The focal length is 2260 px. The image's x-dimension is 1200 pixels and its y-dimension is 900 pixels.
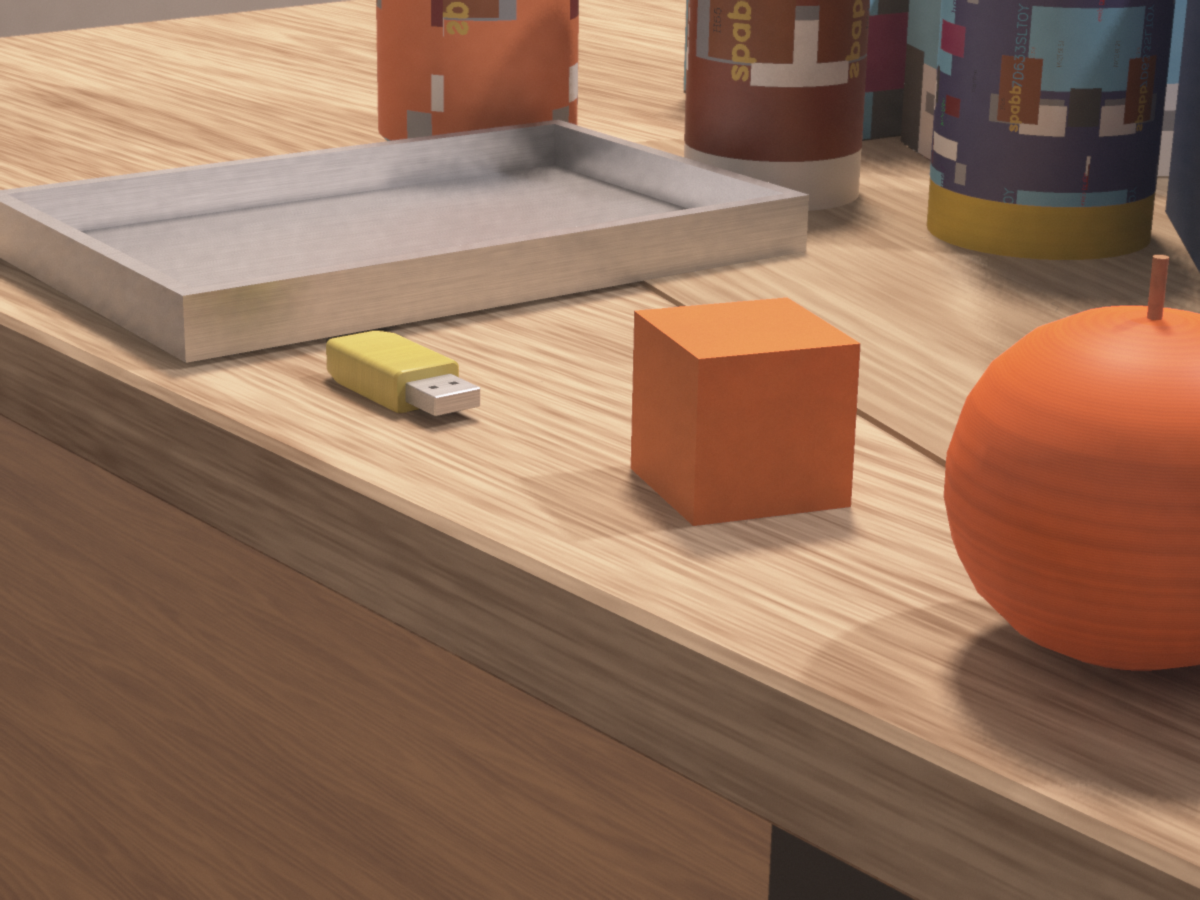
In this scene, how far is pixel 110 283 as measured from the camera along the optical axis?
1.805ft

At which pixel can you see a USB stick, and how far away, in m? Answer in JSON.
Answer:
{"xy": [399, 374], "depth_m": 0.493}

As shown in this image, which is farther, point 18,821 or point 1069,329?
point 18,821

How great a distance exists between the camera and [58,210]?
0.618 meters

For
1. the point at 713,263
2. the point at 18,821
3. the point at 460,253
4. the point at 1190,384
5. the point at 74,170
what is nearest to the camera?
the point at 1190,384

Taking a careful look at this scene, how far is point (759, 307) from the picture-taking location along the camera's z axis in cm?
45.8

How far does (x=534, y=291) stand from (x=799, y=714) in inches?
8.98

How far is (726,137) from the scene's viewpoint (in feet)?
2.197

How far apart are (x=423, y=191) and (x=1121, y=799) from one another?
1.268 ft

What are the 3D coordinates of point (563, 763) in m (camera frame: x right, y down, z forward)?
(-0.030, 0.260, 1.874)

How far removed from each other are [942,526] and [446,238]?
227 millimetres

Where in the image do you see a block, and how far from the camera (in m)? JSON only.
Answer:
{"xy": [744, 409], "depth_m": 0.432}

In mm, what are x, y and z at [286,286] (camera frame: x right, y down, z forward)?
(-74, -39, 533)

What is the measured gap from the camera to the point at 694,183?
0.656m

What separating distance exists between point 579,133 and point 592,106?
5.17 inches

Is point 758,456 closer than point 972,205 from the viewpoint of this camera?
Yes

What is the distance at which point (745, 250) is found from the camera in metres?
0.615

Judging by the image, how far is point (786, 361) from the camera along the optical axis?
43.2cm

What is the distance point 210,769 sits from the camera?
1854 mm
